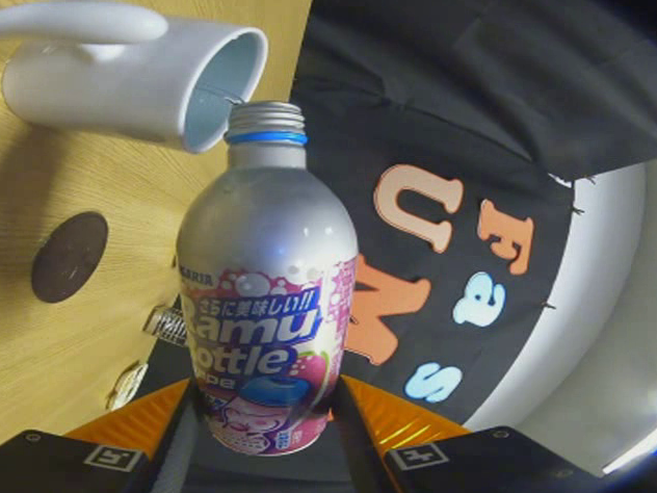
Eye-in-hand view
(1) Find the distance between the bottle located at (266, 289) and the camera.
Solution: 9.4 cm.
(2) Compute the depth of the point at (384, 468) in camera coordinates.
Solution: 7.3 cm.
(3) Tell me the distance from the viewpoint to the point at (482, 452).
Solution: 7.1 cm.
(4) camera to the point at (177, 424) distance pls
Solution: 8.9 cm.
(5) i need the depth for the point at (263, 287)
Solution: 9.4 cm.
(6) Is the point at (296, 232) less than 4.1 cm from the camera?
Solution: No.
